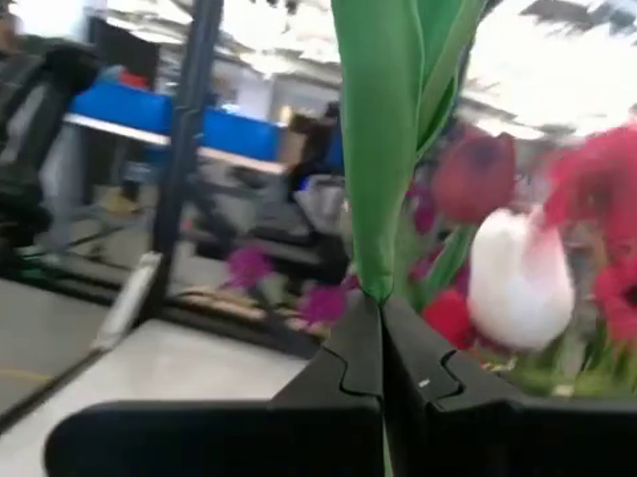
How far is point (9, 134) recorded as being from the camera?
0.667 metres

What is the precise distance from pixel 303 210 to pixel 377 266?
1.150 metres

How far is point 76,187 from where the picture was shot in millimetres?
2666

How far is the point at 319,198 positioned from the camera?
4.000ft

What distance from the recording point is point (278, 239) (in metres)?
1.072

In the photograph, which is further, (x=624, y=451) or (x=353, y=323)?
(x=353, y=323)

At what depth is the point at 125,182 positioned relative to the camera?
2.877 m

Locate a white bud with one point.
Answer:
(519, 280)

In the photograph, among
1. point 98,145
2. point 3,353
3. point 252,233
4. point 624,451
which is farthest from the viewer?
point 98,145

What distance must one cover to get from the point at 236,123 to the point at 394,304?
229.7 centimetres

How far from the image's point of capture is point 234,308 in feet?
2.494

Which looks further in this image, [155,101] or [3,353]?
[155,101]

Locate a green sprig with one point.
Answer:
(382, 121)

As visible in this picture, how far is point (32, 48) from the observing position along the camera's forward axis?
0.713 meters

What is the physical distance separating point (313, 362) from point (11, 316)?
2.246ft

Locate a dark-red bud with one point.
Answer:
(477, 174)

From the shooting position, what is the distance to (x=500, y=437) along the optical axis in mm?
40

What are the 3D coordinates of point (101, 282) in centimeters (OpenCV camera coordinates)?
(-36.7, 7.5, 73.9)

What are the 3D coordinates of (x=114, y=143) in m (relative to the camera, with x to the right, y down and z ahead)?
(-1.318, -0.615, 2.829)

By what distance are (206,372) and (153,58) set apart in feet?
8.396
